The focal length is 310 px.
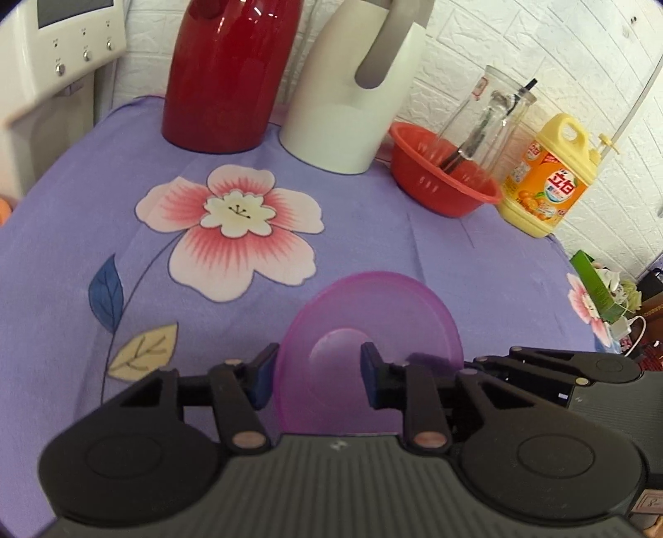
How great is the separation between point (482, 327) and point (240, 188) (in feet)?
0.882

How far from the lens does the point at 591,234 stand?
685 mm

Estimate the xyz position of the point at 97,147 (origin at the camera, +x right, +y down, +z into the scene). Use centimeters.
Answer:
(-26.2, -13.6, 23.1)

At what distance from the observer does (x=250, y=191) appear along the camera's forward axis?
27.4cm

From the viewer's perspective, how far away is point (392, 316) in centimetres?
16.8

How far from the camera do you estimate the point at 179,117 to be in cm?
26.8

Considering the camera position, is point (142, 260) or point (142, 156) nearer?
point (142, 260)

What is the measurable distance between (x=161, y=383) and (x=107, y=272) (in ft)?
0.438

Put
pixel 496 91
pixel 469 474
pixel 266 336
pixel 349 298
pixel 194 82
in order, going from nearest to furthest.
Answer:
pixel 469 474 → pixel 349 298 → pixel 266 336 → pixel 194 82 → pixel 496 91

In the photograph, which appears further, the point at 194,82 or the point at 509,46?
the point at 509,46

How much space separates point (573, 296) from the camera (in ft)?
1.440

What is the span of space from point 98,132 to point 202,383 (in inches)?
13.89

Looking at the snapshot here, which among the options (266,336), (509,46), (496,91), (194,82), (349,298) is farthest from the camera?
(509,46)

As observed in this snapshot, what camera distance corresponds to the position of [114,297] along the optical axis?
15.6 cm

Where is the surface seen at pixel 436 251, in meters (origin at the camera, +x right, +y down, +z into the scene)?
(0.105, -0.026, 0.332)

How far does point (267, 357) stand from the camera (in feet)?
0.402

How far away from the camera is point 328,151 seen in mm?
338

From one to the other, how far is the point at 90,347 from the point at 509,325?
14.68 inches

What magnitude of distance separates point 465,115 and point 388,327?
0.306 meters

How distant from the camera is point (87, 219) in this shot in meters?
0.178

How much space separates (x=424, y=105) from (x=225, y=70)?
1.072ft

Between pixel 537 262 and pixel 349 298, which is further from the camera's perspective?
pixel 537 262

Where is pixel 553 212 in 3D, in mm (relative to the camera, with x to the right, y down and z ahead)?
(396, -116, 472)
